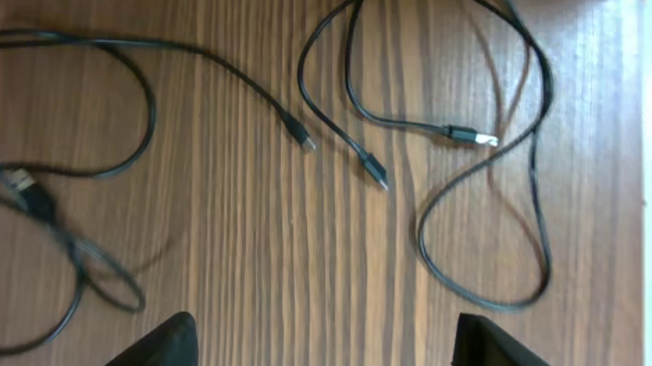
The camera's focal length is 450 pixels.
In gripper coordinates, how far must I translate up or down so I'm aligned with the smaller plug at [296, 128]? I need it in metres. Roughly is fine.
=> Down 0.02 m.
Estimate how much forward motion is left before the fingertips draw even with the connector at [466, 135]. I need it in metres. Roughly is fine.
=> 0.19 m.
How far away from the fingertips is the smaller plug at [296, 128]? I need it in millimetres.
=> 193 mm.
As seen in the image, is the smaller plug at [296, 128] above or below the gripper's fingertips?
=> Above.
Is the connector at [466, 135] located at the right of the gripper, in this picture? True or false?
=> True.
